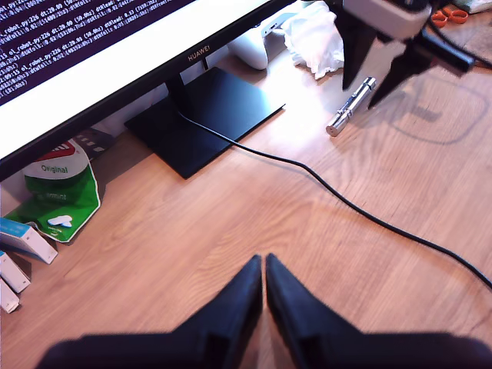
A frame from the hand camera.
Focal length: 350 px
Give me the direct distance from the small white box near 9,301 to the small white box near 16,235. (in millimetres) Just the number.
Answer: 69
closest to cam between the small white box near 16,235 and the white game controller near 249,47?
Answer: small white box
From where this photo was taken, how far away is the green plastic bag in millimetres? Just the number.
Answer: 456
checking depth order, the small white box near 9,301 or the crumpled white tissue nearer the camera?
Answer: small white box
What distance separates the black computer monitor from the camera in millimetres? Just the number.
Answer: 332
